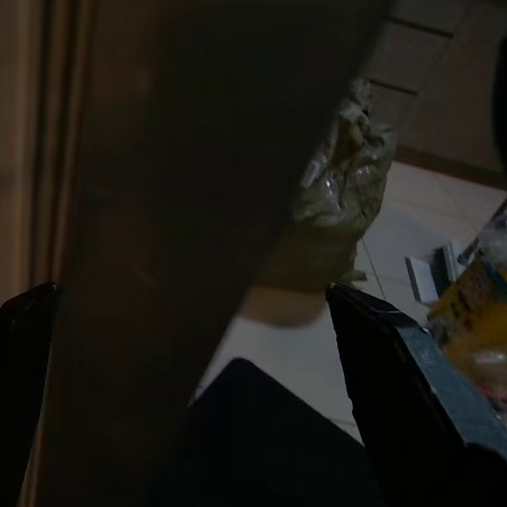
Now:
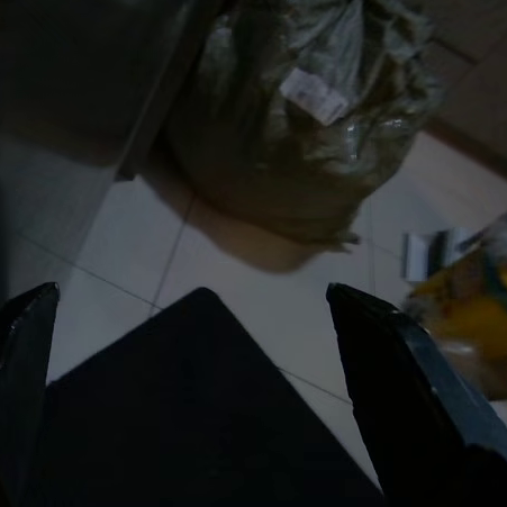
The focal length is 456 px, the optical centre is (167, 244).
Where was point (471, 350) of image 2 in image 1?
[504, 356]
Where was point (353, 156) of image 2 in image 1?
[338, 207]
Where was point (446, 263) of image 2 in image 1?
[453, 278]
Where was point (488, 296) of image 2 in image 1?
[501, 301]
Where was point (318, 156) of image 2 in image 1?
[307, 214]
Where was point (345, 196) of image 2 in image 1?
[341, 242]
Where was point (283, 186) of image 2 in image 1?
[284, 247]
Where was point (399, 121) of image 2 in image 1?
[368, 168]
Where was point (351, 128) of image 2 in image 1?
[328, 184]
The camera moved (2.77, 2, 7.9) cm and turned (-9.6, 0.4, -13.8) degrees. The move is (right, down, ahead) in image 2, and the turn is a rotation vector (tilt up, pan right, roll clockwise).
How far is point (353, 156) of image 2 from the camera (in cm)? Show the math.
Same point in image 1: (338, 207)
Lens distortion: small
Corrected for the turn = (338, 207) rotated by (9.6, -0.4, 13.8) degrees = (351, 172)
Shift in y = 172 − 156 = 16 px
Pixels from centre = 172 − 244 = -72 px
Depth = (focal length × move down − pixels from centre × move ahead) ÷ shift = (456 × 2 − (-72) × 7.9) ÷ 16 = (912 − (-568.8)) ÷ 16 = 1480.8 ÷ 16 = 92.5 cm
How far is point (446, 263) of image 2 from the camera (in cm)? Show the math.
Same point in image 1: (453, 278)
Lens distortion: small
Corrected for the turn = (453, 278) rotated by (9.6, -0.4, 13.8) degrees = (439, 268)
Shift in x = 439 − 446 = -7 px, too small to triangulate
Depth by eye ≈ 127.9 cm
